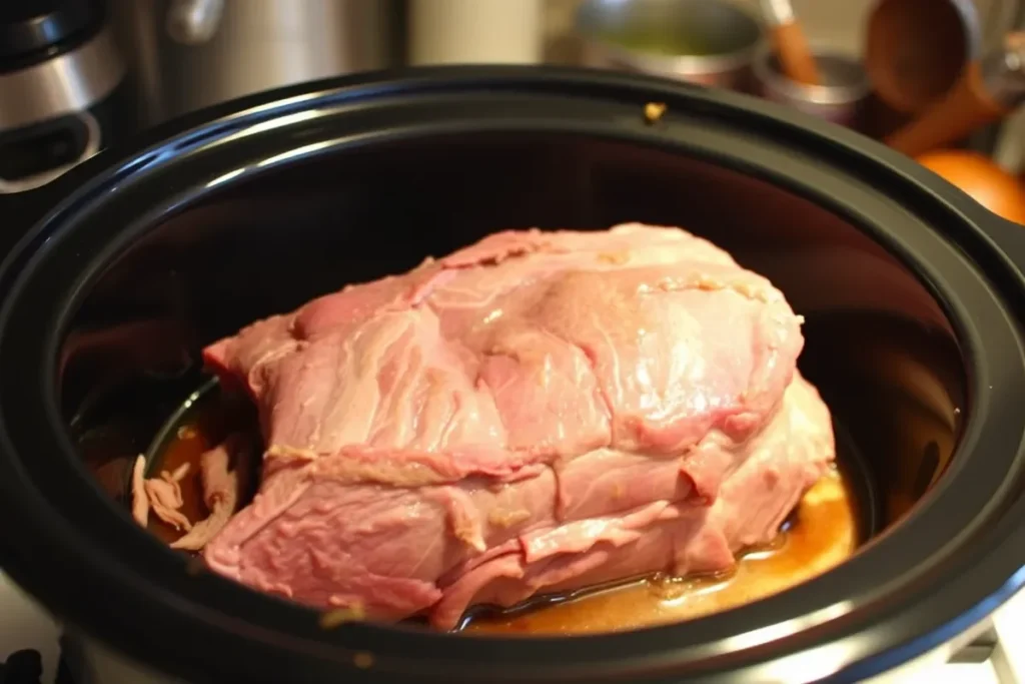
Given pixel <633, 271> and the metal pot at pixel <820, 96>, return the one farther from the camera.
(A) the metal pot at pixel <820, 96>
(B) pixel <633, 271>
Answer: (A) the metal pot at pixel <820, 96>
Depth comparison between pixel <1005, 143> and pixel <1001, 450>: which is farther?
(A) pixel <1005, 143>
(B) pixel <1001, 450>
Answer: (A) pixel <1005, 143>
Depth estimate for pixel <293, 468>, please.
(A) 57.7 inches
(B) 143.3 inches
(C) 91.0 inches
(D) 36.6 inches
Answer: (D) 36.6 inches
